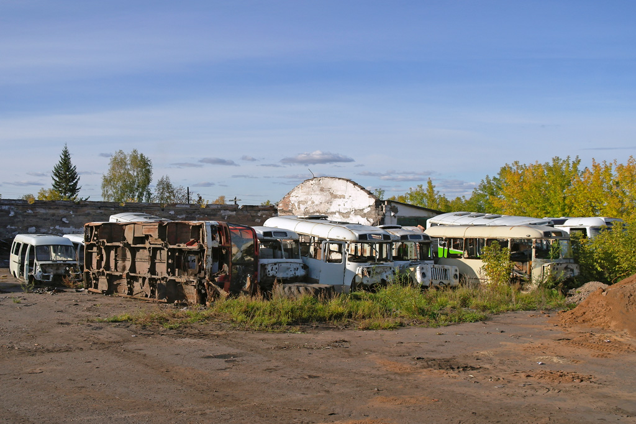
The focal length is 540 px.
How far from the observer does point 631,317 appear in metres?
12.0

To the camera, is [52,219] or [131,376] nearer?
[131,376]

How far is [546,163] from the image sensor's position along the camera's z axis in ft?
115

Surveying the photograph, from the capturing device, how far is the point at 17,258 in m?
20.2

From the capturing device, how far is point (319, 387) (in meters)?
7.40

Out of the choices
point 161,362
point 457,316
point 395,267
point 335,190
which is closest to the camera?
point 161,362

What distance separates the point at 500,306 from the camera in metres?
15.0

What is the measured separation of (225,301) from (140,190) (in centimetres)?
5389

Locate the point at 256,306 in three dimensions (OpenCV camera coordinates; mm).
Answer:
(-1460, 2238, 12648)

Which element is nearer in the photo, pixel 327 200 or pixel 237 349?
pixel 237 349

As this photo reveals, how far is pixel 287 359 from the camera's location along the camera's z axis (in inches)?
354

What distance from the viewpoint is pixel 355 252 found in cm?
1691

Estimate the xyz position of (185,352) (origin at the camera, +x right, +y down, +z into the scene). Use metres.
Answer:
(-2.30, 2.44, 9.30)

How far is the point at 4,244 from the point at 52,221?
2325 millimetres

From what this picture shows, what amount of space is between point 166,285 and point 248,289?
244 cm

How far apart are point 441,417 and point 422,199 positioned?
41861mm

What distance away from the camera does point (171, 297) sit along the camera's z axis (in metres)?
14.9

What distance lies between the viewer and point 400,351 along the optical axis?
9.74 metres

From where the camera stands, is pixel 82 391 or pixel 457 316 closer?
pixel 82 391

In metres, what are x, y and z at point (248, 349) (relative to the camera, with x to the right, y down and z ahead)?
(-1.25, 2.48, 9.66)

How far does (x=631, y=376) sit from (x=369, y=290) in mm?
8601

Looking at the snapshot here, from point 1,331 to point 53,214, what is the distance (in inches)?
668

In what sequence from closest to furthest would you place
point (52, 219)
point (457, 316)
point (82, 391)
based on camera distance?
point (82, 391), point (457, 316), point (52, 219)
